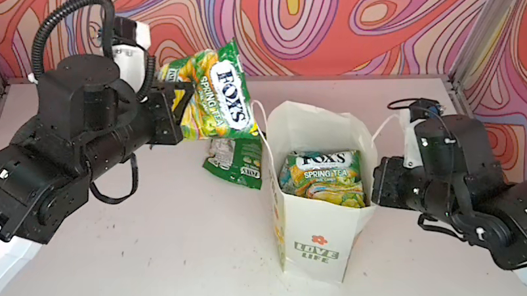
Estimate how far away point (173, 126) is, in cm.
53.1
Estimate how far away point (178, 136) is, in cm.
53.8
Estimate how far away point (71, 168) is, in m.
0.445
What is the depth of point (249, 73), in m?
1.279
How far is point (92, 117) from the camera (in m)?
0.439
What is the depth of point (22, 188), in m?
0.410
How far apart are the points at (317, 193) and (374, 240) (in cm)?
23.5
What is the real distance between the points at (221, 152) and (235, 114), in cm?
41.0
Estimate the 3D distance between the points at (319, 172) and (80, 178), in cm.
48.0
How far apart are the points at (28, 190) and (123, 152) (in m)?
0.121
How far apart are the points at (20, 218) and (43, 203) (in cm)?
2.2
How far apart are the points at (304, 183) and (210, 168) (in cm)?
28.1
